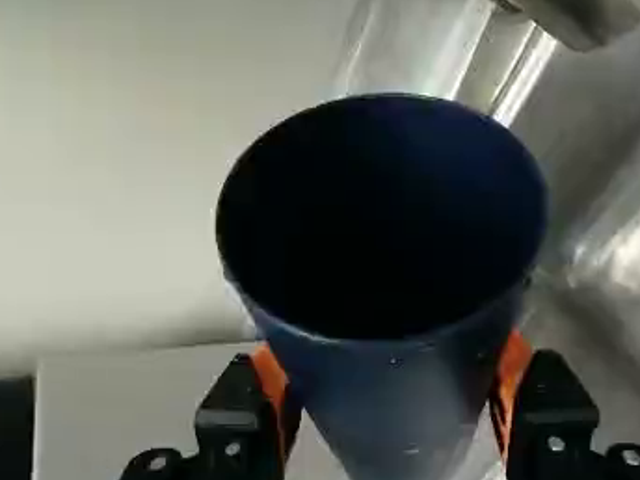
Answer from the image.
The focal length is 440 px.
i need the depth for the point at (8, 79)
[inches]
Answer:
Approx. 15.4 inches.
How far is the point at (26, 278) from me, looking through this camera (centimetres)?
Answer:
Approx. 50.8 centimetres.
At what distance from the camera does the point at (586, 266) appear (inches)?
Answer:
Approx. 18.5 inches.
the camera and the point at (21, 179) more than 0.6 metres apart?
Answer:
No.
